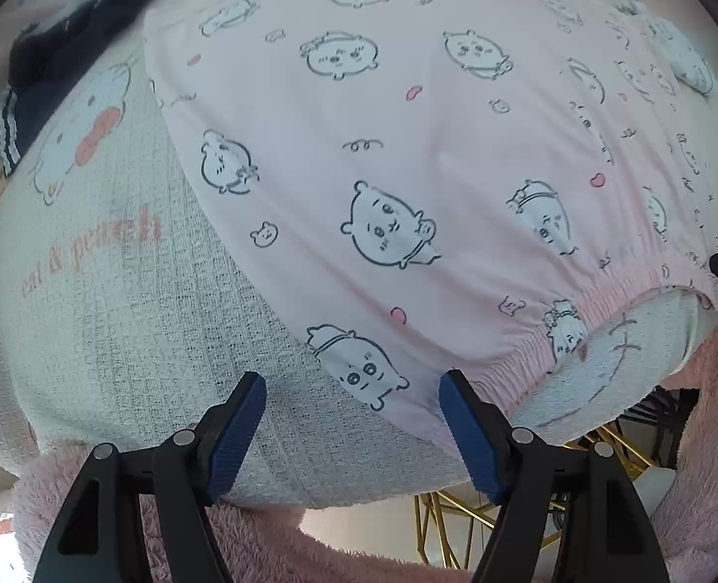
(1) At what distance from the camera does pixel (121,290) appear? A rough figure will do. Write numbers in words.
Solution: twelve centimetres
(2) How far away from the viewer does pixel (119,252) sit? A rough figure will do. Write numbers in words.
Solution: thirteen centimetres
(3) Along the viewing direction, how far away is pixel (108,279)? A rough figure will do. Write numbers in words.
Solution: twelve centimetres
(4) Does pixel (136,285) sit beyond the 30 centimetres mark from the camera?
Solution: no
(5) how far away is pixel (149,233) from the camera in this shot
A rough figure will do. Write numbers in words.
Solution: thirteen centimetres
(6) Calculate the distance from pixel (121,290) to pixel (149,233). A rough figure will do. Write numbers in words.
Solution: three centimetres
